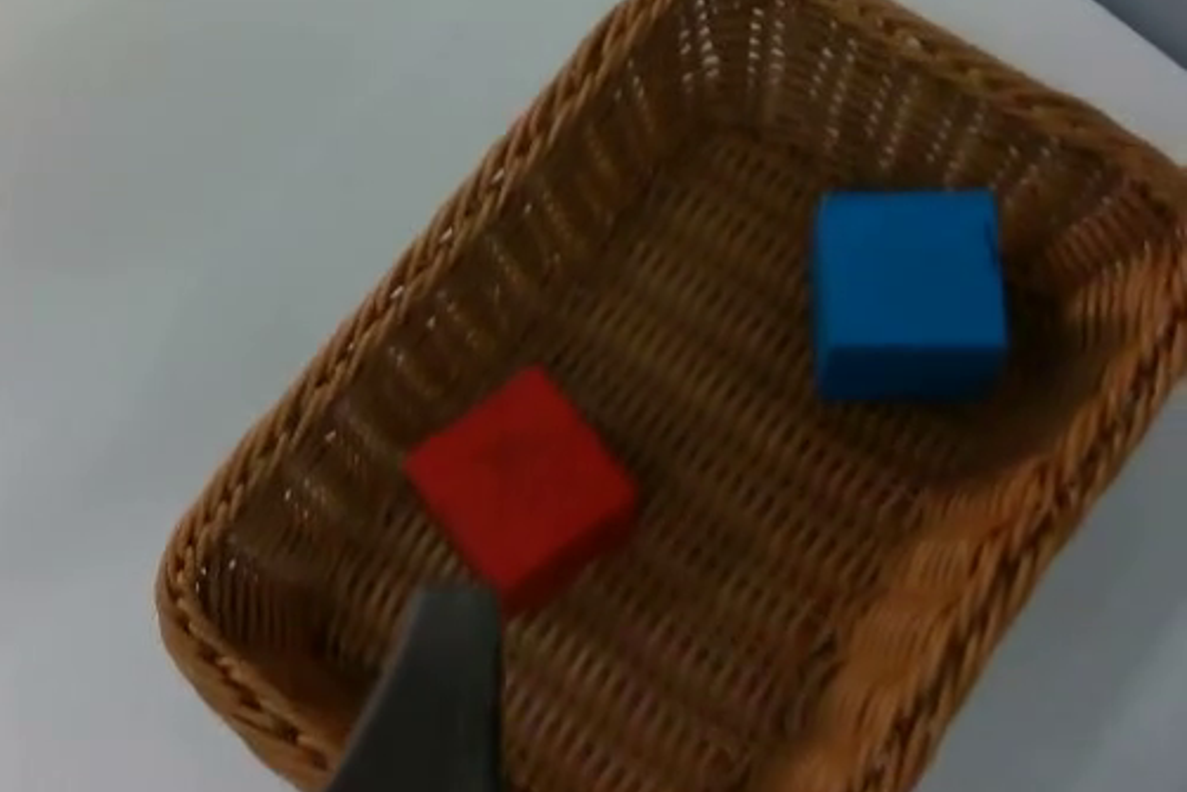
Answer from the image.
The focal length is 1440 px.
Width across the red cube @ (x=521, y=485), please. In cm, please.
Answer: 5.1 cm
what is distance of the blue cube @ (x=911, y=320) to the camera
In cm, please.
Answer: 41.1 cm
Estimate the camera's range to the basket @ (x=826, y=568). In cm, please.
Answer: 43.9 cm
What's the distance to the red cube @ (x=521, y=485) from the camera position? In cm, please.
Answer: 40.7 cm
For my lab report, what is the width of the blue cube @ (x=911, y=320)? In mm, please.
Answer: 51 mm
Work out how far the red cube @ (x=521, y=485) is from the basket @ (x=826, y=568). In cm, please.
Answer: 10.4 cm
